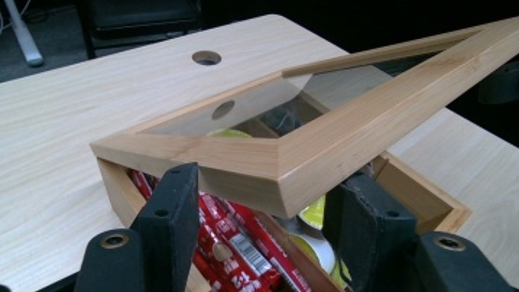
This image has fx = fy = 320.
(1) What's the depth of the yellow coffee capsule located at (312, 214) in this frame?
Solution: 23.8 centimetres
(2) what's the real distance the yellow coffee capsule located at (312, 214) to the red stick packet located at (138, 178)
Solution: 14.5 centimetres
